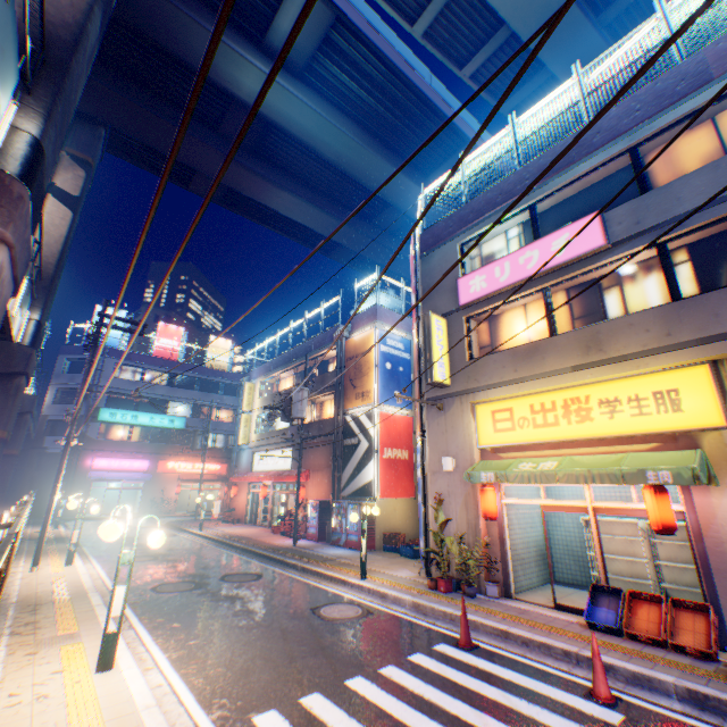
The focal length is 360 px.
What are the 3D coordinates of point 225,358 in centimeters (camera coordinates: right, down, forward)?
(-1742, -65, 4588)

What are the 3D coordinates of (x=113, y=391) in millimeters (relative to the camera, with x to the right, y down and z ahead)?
(-24720, 2747, 35875)

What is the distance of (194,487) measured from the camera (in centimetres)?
3884

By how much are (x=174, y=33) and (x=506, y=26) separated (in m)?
16.6

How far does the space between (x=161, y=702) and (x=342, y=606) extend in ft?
16.9

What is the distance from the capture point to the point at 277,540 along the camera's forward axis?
63.9 feet

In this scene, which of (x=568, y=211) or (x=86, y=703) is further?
(x=568, y=211)

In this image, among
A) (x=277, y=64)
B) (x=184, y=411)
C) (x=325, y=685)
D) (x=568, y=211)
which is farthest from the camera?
(x=184, y=411)

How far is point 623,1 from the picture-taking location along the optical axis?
55.5 feet

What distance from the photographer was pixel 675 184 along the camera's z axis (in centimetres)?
858

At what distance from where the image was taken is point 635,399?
27.5 ft

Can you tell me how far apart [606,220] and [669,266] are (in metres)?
1.91

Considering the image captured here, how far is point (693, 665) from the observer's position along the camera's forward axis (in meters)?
6.09

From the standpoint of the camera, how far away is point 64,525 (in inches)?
979

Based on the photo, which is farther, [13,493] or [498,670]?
[13,493]

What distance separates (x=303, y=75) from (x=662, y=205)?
21.5 m

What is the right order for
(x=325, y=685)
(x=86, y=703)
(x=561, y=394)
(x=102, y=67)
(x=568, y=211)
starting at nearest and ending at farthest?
(x=86, y=703)
(x=325, y=685)
(x=561, y=394)
(x=568, y=211)
(x=102, y=67)

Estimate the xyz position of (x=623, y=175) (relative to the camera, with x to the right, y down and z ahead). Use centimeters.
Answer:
(726, -526, 1016)

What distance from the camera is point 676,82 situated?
9008mm

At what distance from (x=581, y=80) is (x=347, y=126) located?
52.6ft

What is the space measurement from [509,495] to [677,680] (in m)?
5.63

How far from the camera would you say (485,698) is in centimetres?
543

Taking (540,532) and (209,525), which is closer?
(540,532)
